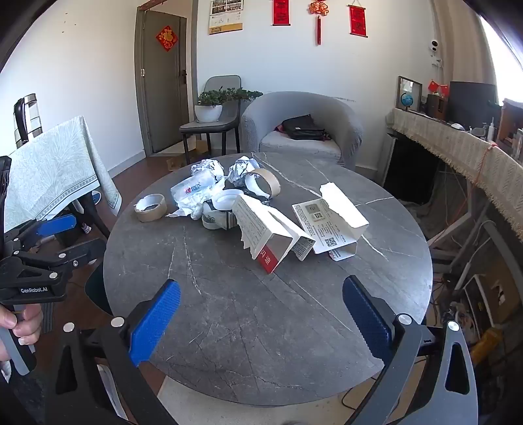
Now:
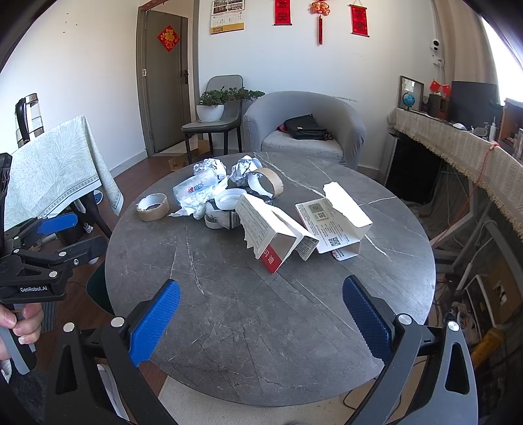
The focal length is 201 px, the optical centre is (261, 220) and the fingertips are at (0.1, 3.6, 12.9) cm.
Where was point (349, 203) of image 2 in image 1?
[345, 204]
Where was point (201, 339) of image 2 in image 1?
[199, 339]
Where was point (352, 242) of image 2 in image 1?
[349, 243]
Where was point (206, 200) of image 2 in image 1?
[203, 201]
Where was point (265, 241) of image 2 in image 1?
[262, 242]
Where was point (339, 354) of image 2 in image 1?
[336, 354]
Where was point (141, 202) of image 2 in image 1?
[139, 203]
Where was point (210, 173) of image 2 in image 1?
[207, 174]
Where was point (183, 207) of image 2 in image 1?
[181, 207]
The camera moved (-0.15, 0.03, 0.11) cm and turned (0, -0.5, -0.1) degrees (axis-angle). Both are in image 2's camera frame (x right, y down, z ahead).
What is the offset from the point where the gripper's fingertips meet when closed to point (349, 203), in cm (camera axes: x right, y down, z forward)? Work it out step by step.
In image 1: (345, 204)
Lens distortion: small
Without the rotation = (345, 204) rotated by (0, 0.5, 0.1) degrees = (347, 204)
Parallax in x = 347 - 349 = -2 px, too small to triangulate
Depth by eye: about 19.8 cm
Right of the camera: about 9.3 cm
Down from the camera: about -1.8 cm
Offset = (right, down, depth) - fingertips = (9.3, -1.8, 19.8) - (0.1, 3.6, 12.9) = (9.2, -5.4, 6.9) cm
Between the fingers? no
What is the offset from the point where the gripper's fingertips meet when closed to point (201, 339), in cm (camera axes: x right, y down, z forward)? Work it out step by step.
In image 1: (199, 339)
Lens distortion: too large to triangulate
Depth by eye: about 13.6 cm
Right of the camera: about -4.8 cm
Down from the camera: about 9.6 cm
Offset = (right, down, depth) - fingertips = (-4.8, 9.6, 13.6) - (0.1, 3.6, 12.9) = (-4.9, 6.0, 0.7) cm
Between the fingers? no
